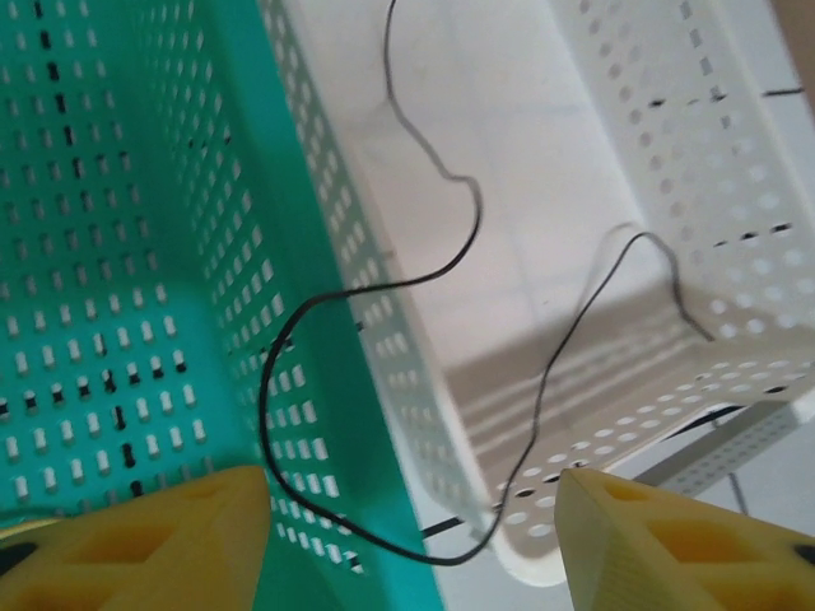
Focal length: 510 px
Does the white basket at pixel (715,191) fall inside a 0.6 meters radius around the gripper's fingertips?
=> yes
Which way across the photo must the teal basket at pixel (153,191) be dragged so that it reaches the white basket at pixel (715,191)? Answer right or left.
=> right
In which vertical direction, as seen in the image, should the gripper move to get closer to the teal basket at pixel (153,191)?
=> up
